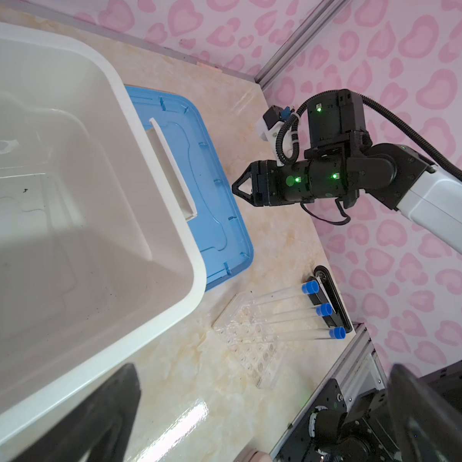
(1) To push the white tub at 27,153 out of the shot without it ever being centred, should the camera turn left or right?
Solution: Right
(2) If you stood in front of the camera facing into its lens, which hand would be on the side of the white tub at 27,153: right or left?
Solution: Right
